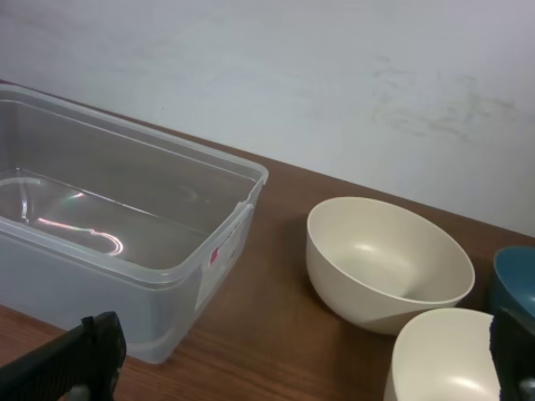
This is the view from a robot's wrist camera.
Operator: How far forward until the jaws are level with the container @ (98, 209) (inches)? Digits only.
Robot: 11.2
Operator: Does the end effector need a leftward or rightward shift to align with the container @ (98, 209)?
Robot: left
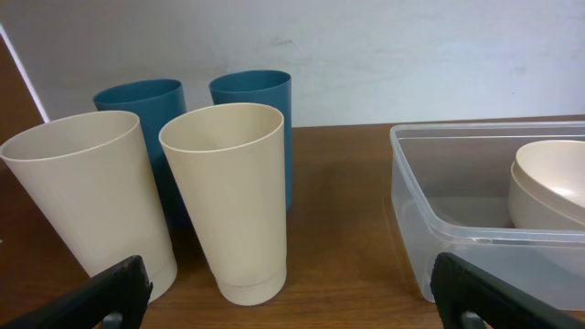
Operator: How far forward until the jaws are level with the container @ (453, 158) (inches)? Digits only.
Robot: 10.2
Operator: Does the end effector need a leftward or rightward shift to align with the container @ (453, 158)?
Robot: right
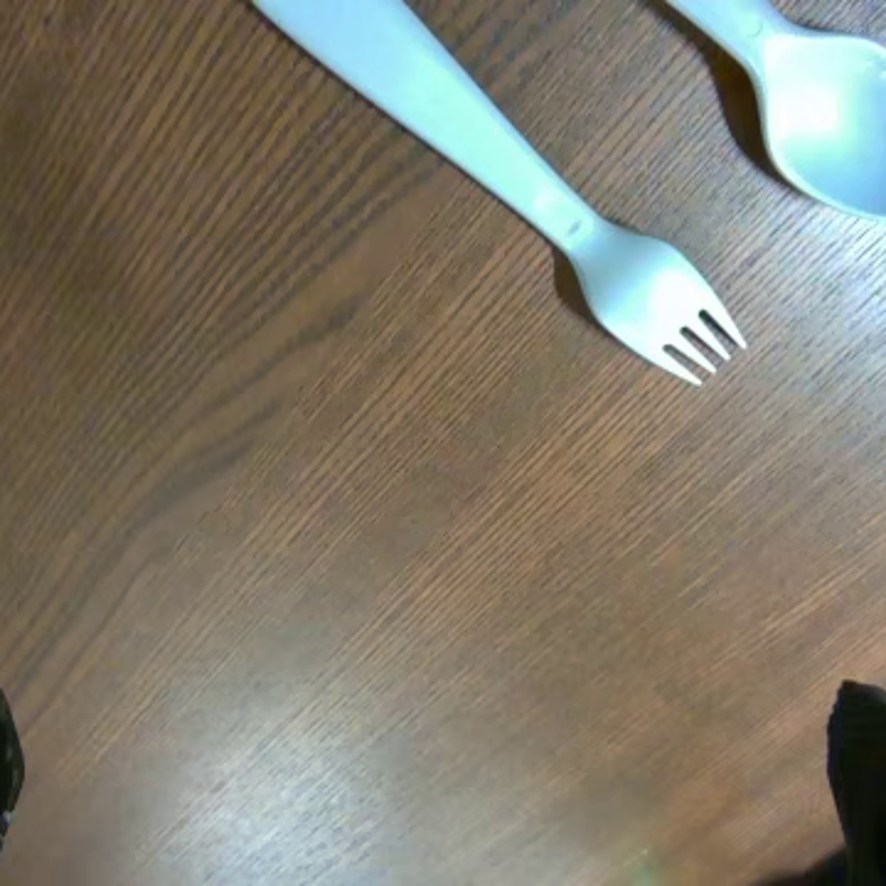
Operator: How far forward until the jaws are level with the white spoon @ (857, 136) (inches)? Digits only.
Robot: 5.1
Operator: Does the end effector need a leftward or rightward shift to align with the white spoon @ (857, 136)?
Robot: right
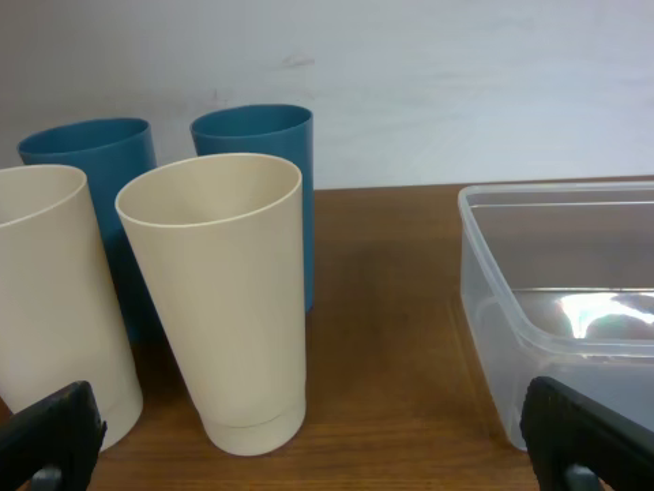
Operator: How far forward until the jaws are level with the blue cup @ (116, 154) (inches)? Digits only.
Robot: 8.4
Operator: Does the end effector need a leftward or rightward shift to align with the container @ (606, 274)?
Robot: right
